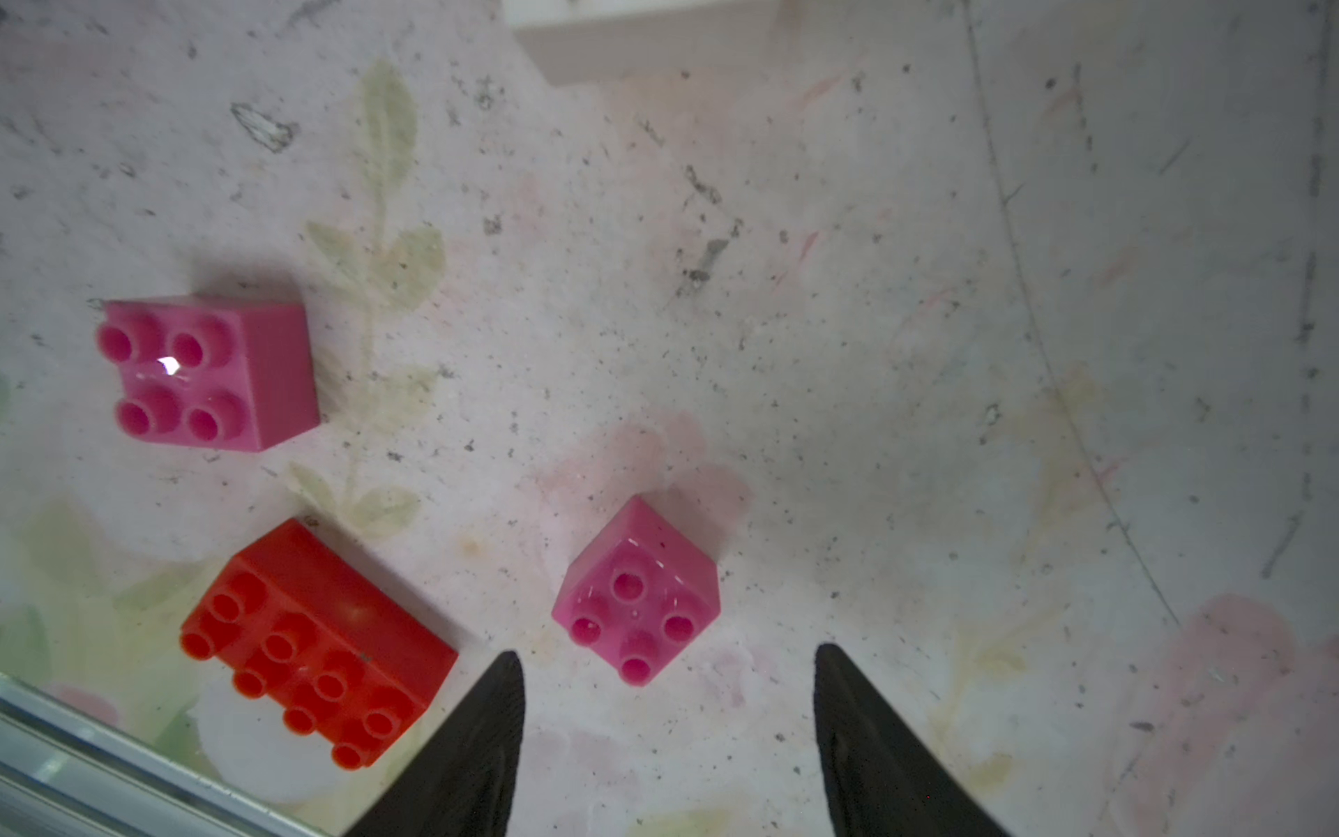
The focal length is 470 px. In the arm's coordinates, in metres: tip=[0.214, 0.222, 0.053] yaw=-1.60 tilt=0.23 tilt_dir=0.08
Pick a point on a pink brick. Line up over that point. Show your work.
Pink brick: pixel (636, 587)
Where the gripper would land: (668, 613)
Offset right in the picture ≈ -0.008 m
Offset up in the picture ≈ 0.006 m
Picture right, in the arm's axes = (cos(yaw), sin(yaw)) = (cos(-1.60), sin(-1.60)) = (-0.029, -1.000)
Picture up, in the arm's axes = (-sin(yaw), cos(yaw)) = (1.000, -0.029)
Move = offset right × picture right + offset up × picture up = -0.008 × (-0.029, -1.000) + 0.006 × (1.000, -0.029) = (0.006, 0.008) m
New position = tip + move = (0.214, 0.222) + (0.006, 0.008) = (0.220, 0.230) m
Distance to move = √(0.006² + 0.008²) = 0.010 m
Lined up before moving (within 0.02 m)? 0.010 < 0.02, so yes
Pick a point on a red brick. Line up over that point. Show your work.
Red brick: pixel (319, 646)
Where the gripper would land: (668, 613)
Offset right in the picture ≈ -0.095 m
Offset up in the picture ≈ -0.017 m
Picture right, in the arm's axes = (cos(yaw), sin(yaw)) = (cos(-1.60), sin(-1.60)) = (-0.029, -1.000)
Picture up, in the arm's axes = (-sin(yaw), cos(yaw)) = (1.000, -0.029)
Move = offset right × picture right + offset up × picture up = -0.095 × (-0.029, -1.000) + (-0.017) × (1.000, -0.029) = (-0.014, 0.095) m
New position = tip + move = (0.214, 0.222) + (-0.014, 0.095) = (0.200, 0.317) m
Distance to move = √((-0.014)² + 0.095²) = 0.096 m
Lined up before moving (within 0.02 m)? 0.096 ≥ 0.02, so no
